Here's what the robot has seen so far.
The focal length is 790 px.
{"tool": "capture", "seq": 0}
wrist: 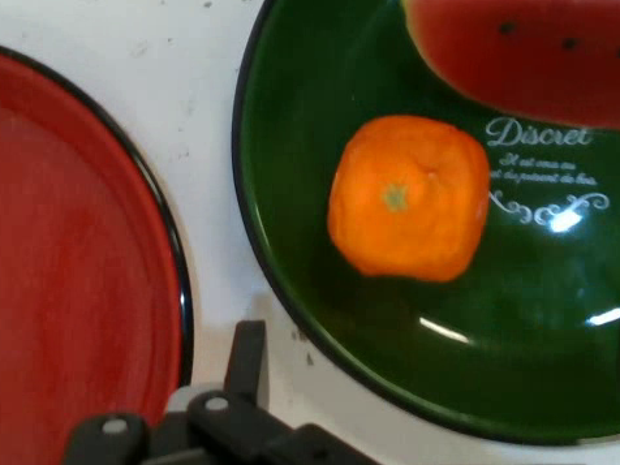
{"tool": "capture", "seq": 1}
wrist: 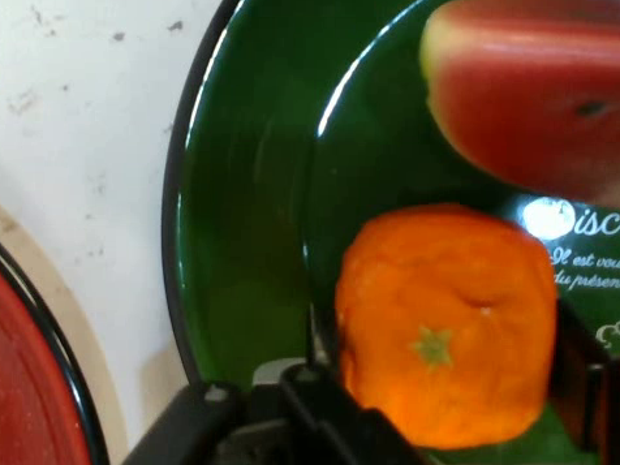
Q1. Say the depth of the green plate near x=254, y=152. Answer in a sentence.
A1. The estimated depth of the green plate near x=254, y=152 from the camera is 221mm.

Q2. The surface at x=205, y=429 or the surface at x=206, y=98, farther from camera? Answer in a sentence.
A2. Out of the surface at x=205, y=429 and the surface at x=206, y=98, the one further from the camera is the surface at x=206, y=98.

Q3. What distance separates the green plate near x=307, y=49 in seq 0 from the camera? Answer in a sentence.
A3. The estimated depth of the green plate near x=307, y=49 in seq 0 from the camera is 317mm.

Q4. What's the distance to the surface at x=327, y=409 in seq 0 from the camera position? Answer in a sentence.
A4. The distance from the camera to the surface at x=327, y=409 in seq 0 is 325mm.

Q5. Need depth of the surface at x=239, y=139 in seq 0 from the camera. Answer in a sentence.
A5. From where the picture was taken, the surface at x=239, y=139 in seq 0 is about 305mm away.

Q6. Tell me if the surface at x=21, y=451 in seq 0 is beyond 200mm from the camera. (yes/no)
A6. yes

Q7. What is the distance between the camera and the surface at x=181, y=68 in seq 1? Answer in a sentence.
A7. The z-distance from the camera to the surface at x=181, y=68 in seq 1 is 236mm.

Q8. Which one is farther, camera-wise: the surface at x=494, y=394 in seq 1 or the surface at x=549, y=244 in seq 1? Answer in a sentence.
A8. In terms of distance to the camera, between the surface at x=494, y=394 in seq 1 and the surface at x=549, y=244 in seq 1 the larger belongs to the surface at x=549, y=244 in seq 1.

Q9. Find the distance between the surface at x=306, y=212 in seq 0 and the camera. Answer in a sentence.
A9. The image puts the surface at x=306, y=212 in seq 0 at a depth of 319mm.

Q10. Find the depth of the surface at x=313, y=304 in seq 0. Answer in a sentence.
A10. The estimated depth of the surface at x=313, y=304 in seq 0 from the camera is 299mm.

